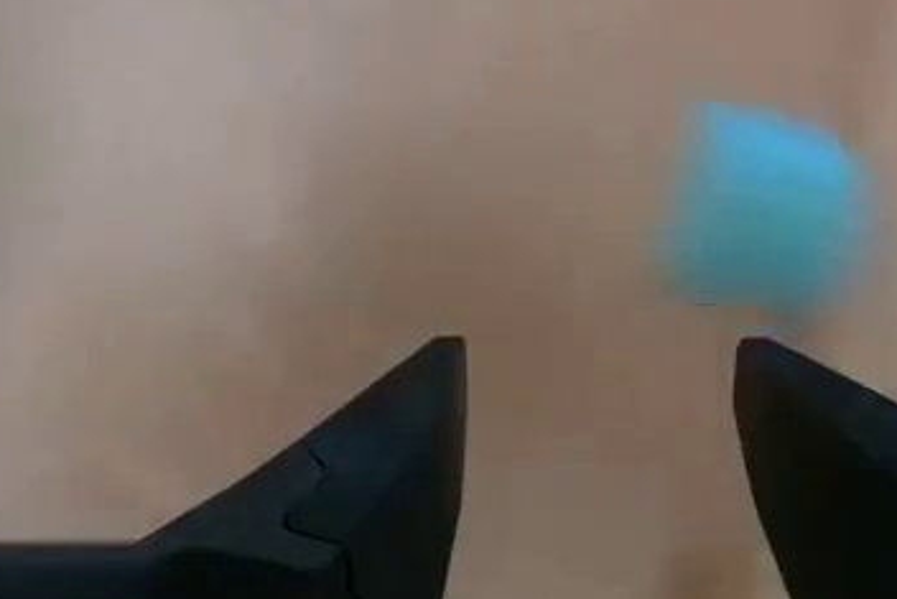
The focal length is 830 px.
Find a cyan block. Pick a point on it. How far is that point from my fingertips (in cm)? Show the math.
Where the fingertips would meet: at (595, 386), depth ≈ 11.0 cm
Cyan block: at (770, 223), depth ≈ 14.5 cm
Forward = object depth - fingertip depth = 14.5 - 11.0 = 3.5 cm
Right of the fingertips ≈ 3.4 cm
Down from the fingertips ≈ -2.2 cm
Total distance = sqrt(forward^2 + right^2 + down^2) = sqrt(3.5^2 + 3.4^2 + (-2.2)^2) = 5.4 cm
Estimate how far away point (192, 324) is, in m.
0.141
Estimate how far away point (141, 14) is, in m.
0.137
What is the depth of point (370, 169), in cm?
14.6
